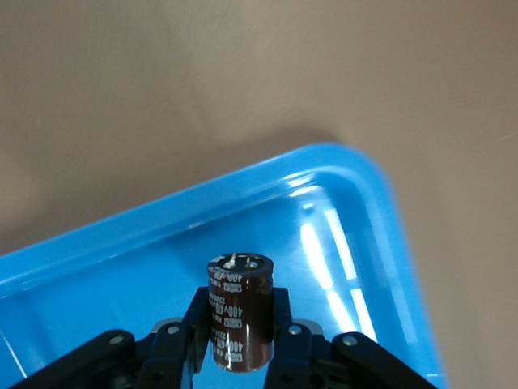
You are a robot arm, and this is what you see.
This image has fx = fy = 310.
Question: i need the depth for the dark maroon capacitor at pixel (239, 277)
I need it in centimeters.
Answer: Approx. 12.8 cm

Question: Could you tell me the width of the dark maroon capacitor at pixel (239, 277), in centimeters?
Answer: Approx. 2.6 cm

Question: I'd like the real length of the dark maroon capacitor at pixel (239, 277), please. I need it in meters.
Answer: Approx. 0.050 m

